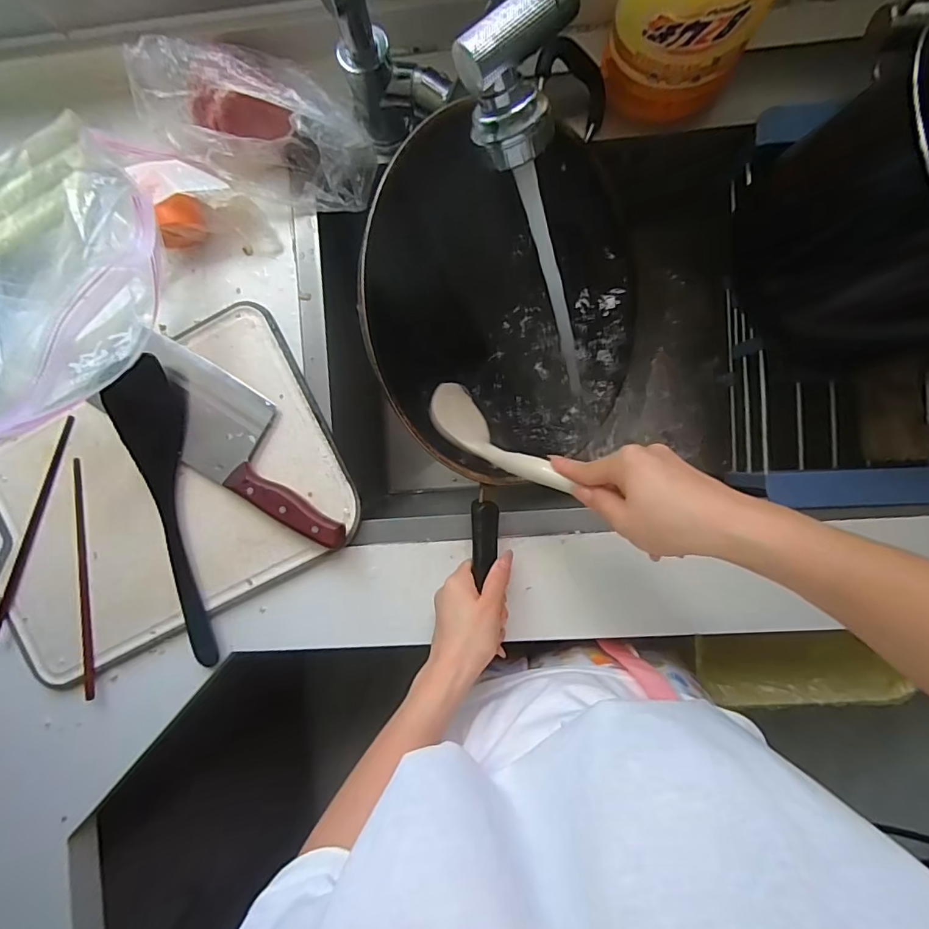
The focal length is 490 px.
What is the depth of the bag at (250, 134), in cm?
44.5
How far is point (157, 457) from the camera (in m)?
0.45
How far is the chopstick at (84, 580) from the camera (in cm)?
50.1
